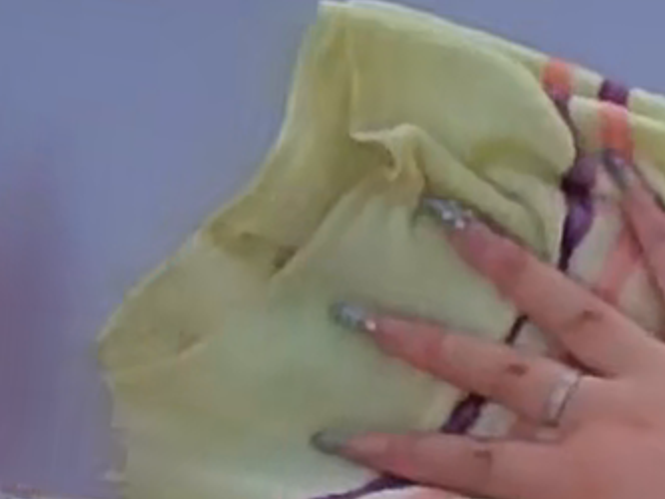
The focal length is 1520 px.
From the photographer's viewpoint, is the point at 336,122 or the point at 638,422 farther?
the point at 336,122

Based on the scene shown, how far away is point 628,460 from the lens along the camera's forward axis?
446 millimetres

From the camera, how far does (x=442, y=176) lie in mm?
487

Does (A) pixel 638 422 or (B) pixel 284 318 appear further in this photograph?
(B) pixel 284 318

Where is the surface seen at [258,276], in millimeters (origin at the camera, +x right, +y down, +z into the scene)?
(-24, 9, 495)

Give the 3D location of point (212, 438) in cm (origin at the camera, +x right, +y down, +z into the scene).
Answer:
(-4.0, 6.2, 49.7)

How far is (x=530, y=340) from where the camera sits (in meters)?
0.485

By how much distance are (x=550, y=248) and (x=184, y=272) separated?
0.117 m

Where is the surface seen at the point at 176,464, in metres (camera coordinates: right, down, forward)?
(-0.052, 0.071, 0.497)

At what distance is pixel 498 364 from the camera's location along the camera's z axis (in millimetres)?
475

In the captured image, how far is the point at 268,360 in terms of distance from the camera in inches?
19.48

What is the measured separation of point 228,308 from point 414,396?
0.220 ft

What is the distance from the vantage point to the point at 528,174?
19.15 inches

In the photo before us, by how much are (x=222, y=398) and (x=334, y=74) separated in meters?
0.111

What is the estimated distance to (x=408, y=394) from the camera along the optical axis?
49.3 cm

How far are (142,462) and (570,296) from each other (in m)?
0.149

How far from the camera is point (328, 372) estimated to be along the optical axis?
49.4 centimetres

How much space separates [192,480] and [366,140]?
0.411 ft

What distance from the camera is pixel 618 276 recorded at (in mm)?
484

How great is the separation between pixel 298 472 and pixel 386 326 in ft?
0.184
